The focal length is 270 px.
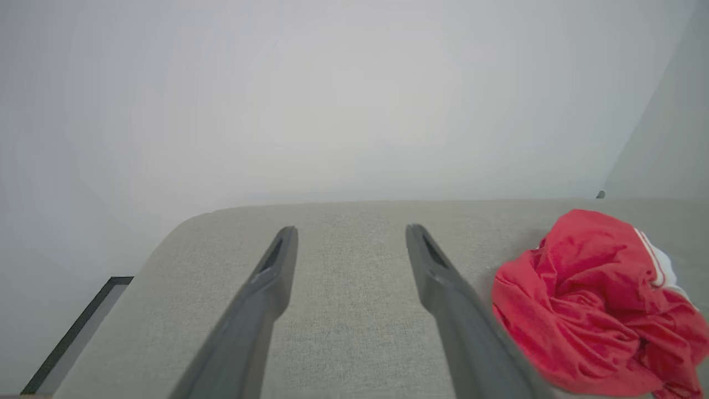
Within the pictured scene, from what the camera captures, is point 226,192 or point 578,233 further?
point 226,192

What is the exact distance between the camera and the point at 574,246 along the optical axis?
283mm

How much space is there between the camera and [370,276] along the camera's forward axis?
329 millimetres

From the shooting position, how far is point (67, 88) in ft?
1.58

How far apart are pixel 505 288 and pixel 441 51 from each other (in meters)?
0.43

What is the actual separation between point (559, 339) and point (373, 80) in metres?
0.48

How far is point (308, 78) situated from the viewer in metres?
0.51

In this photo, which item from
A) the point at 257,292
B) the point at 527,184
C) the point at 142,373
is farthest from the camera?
the point at 527,184

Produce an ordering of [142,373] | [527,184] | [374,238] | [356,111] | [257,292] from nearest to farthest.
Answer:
[257,292] < [142,373] < [374,238] < [356,111] < [527,184]

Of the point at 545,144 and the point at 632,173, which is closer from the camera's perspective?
the point at 545,144

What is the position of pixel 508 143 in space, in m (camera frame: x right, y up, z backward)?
(0.358, 0.114, -0.623)

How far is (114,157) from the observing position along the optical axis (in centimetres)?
56.1

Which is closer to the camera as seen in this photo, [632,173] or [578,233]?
[578,233]

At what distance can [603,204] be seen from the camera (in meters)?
0.48

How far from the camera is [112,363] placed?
248 mm

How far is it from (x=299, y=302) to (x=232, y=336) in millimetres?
254

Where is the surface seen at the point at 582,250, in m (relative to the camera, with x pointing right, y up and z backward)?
(0.239, -0.060, -0.275)

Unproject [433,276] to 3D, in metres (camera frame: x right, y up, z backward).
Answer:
(0.023, -0.024, -0.078)

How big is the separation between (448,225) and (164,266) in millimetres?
410

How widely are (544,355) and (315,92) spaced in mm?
508

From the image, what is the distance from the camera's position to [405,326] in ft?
0.89

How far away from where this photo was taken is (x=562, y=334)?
21.8cm

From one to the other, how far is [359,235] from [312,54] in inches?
13.23
